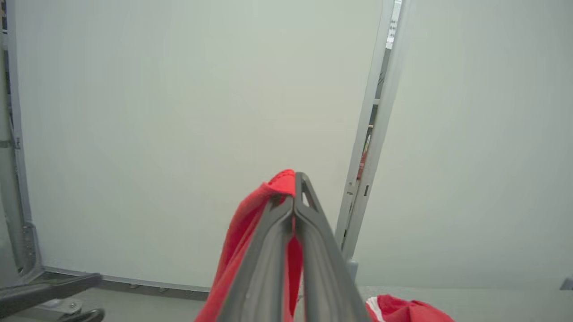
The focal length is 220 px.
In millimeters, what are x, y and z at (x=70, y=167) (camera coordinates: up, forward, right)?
(-24, 630, -646)

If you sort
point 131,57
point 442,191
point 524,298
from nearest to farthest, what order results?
1. point 524,298
2. point 131,57
3. point 442,191

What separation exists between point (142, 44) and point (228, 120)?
293mm

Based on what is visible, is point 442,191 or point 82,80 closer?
point 82,80

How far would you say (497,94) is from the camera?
60.8 centimetres

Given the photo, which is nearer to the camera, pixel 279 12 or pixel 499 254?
pixel 279 12

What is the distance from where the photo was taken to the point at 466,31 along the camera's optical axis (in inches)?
22.40

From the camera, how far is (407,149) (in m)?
0.646

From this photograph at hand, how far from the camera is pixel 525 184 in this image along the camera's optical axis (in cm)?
67.4

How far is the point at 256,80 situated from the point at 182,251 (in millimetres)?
584

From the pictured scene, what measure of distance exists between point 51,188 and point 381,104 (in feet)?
3.360

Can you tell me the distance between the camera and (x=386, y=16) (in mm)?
564

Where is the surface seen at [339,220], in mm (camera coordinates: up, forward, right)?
(-194, 700, 169)

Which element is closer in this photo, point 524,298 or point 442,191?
point 524,298

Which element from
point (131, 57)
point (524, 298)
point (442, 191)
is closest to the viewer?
point (524, 298)

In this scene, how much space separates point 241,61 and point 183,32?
16.3 centimetres

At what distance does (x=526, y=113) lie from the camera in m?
0.621

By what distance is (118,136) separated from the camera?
61.4 cm

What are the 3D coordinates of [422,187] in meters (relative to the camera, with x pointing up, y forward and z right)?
(-0.086, 0.674, 0.421)

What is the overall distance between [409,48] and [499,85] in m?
0.292

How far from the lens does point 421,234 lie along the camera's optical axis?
0.713m

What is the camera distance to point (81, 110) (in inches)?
23.34

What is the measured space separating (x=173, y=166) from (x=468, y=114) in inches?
34.35
